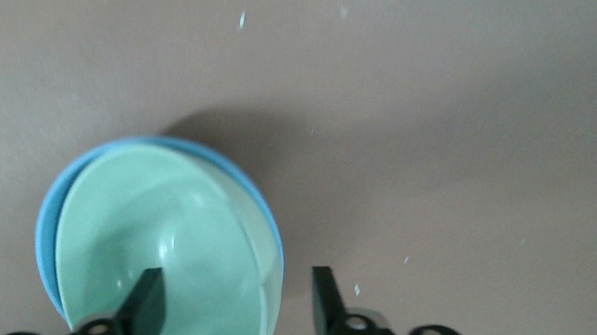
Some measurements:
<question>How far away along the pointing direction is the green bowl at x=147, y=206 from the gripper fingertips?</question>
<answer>~0.062 m.</answer>
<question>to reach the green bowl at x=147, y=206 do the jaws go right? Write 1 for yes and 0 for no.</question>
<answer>0</answer>
